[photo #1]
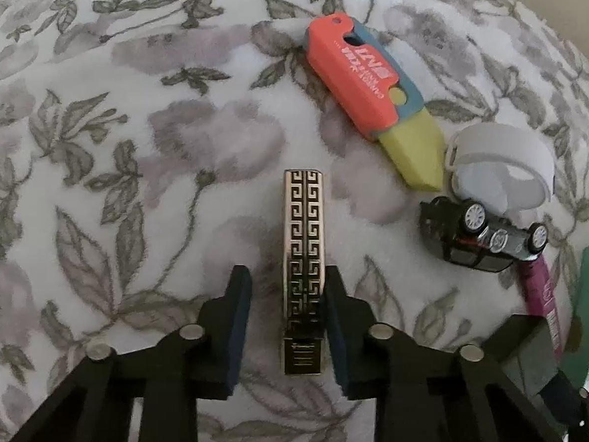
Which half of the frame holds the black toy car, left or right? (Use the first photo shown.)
Right.
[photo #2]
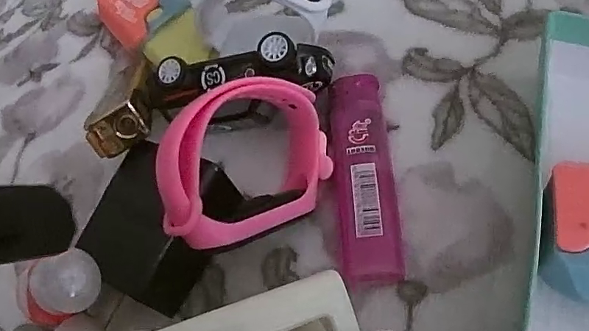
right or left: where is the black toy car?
Left.
